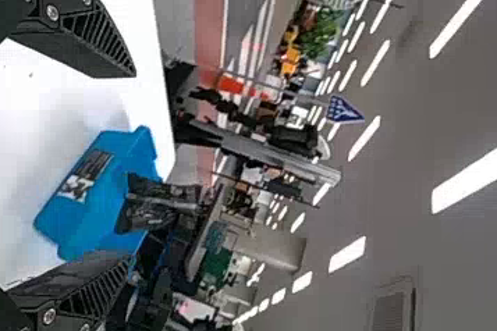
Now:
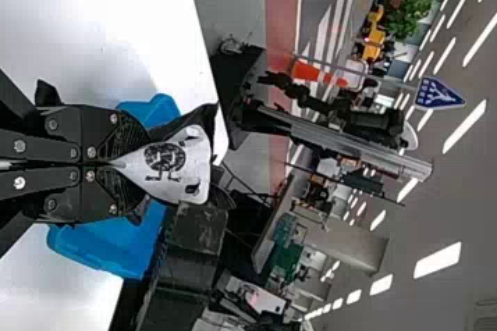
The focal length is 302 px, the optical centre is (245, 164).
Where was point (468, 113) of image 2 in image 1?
[366, 126]
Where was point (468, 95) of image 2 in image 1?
[366, 111]
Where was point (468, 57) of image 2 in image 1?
[366, 78]
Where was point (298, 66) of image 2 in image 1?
[223, 80]
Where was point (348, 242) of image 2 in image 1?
[272, 245]
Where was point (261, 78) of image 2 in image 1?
[192, 93]
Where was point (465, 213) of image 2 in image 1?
[367, 212]
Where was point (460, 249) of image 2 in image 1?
[365, 242]
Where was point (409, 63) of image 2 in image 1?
[320, 79]
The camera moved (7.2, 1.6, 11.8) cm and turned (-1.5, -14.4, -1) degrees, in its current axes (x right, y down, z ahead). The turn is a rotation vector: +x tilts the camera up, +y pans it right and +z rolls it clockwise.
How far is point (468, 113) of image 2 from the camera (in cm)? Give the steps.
Match in image 1: (366, 126)
Lens distortion: small
With the camera's turn undone = (366, 126) rotated by (1.5, 14.4, 1) degrees = (468, 115)
Parallax in y = 115 − 113 = 2 px, too small to triangulate
Estimated depth ≈ 513.9 cm
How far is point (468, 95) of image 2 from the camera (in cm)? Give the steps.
Match in image 1: (366, 111)
Lens distortion: small
With the camera's turn undone = (366, 111) rotated by (1.5, 14.4, 1) degrees = (469, 97)
Parallax in y = 97 − 95 = 2 px, too small to triangulate
Estimated depth ≈ 552.0 cm
